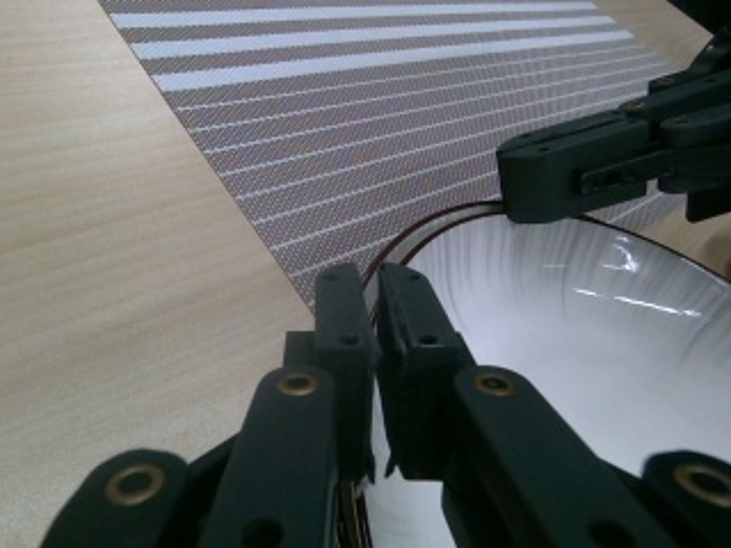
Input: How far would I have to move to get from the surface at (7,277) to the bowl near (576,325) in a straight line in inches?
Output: That's roughly 7.7 inches.
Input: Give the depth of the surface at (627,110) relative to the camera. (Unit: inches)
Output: 6.4 inches, roughly.
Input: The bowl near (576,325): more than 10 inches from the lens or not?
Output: no
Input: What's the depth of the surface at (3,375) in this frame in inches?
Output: 4.8 inches from the camera.
